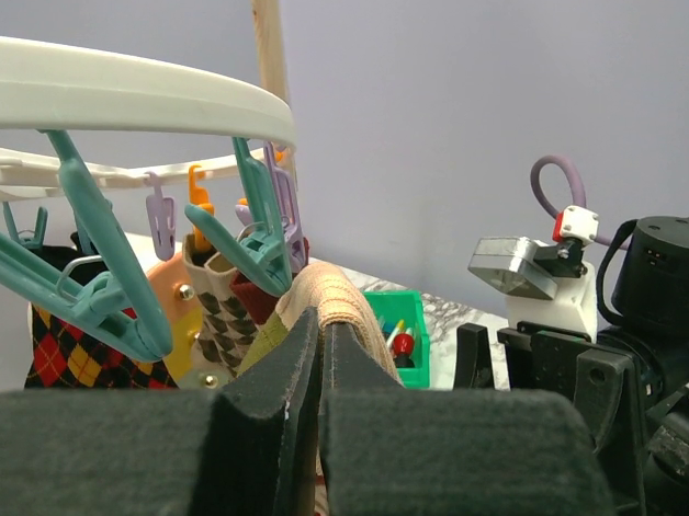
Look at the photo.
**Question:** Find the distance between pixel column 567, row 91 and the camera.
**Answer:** Somewhere near 65.4 cm.

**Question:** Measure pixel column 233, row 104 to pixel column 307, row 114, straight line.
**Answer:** approx 85.7 cm

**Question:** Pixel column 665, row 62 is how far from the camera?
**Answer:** Its depth is about 57.9 cm.

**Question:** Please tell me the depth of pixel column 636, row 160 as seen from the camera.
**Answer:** It's 63.9 cm away.

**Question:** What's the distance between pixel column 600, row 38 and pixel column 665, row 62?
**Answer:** Looks like 9.0 cm.

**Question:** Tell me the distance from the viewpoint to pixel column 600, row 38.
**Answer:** I'd say 60.7 cm.

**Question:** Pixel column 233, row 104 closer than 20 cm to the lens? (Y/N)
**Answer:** Y

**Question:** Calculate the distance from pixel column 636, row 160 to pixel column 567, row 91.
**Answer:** approx 14.7 cm

